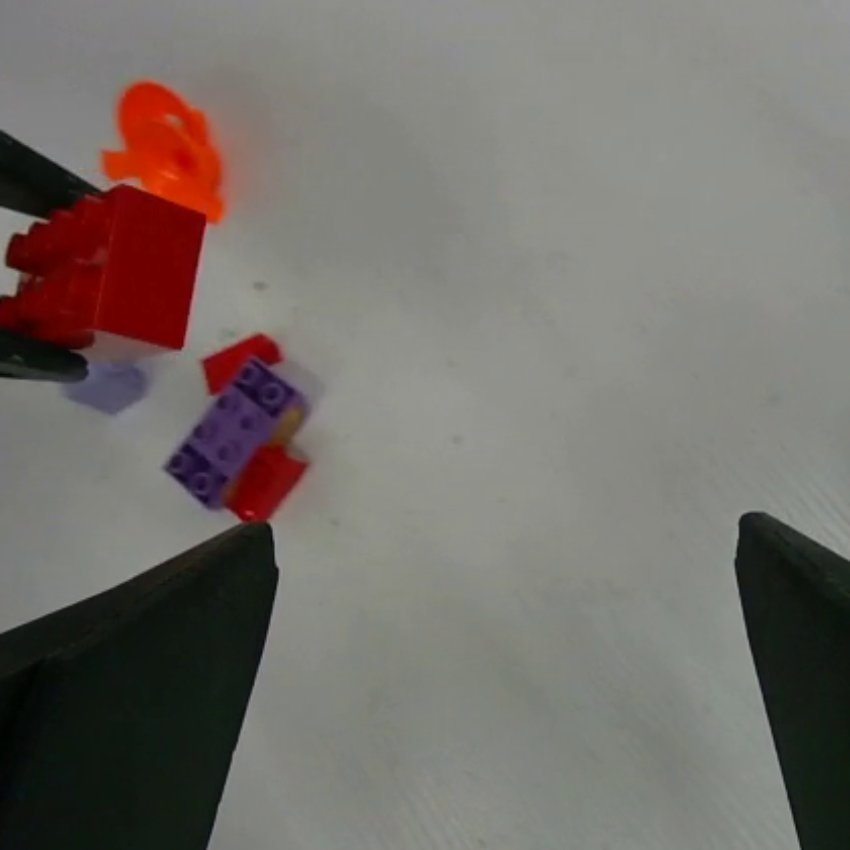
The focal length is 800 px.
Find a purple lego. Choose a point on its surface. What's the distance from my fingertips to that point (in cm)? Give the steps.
Where the fingertips would meet: at (505, 537), depth ~ 14.9 cm
Purple lego: at (114, 386), depth ~ 37.2 cm
Ahead = object depth - fingertip depth = 37.2 - 14.9 = 22.3 cm
Right of the fingertips ~ -19.1 cm
Down from the fingertips ~ -4.1 cm
Distance = sqrt(ahead**2 + right**2 + down**2) = sqrt(22.3**2 + (-19.1)**2 + (-4.1)**2) = 29.6 cm
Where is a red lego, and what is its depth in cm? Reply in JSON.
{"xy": [110, 265], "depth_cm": 16.8}
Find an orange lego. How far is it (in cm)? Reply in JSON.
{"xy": [168, 154], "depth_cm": 38.8}
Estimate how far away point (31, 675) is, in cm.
7.9
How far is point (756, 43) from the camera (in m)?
0.358
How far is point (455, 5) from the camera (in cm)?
40.0
